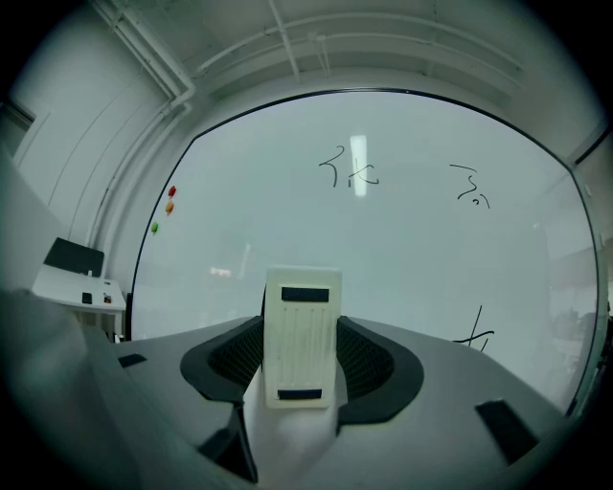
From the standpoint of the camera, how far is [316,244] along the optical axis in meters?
0.121

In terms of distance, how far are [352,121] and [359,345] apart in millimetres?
236

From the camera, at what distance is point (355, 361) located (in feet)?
0.216

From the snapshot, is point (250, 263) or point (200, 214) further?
point (200, 214)

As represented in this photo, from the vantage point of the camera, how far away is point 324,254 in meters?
0.117

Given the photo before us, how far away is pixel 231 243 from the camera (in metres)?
0.152

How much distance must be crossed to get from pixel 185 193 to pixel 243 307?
27.0 centimetres

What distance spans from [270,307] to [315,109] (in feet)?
0.911

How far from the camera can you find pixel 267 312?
0.088 meters

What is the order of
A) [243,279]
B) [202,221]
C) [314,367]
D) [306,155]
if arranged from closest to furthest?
[314,367]
[243,279]
[306,155]
[202,221]

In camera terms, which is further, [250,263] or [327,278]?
[250,263]

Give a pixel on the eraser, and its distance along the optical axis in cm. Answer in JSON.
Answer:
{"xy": [302, 335], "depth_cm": 8.7}

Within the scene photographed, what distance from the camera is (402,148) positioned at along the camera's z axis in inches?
4.72

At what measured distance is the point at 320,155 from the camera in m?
0.148

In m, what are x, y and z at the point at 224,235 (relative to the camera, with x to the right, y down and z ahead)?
(-0.096, -0.010, 0.159)

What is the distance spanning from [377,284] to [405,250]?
0.034 metres

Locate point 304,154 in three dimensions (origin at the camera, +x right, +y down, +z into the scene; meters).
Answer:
(-0.001, -0.107, 0.156)

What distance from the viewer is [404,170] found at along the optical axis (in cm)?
11.4
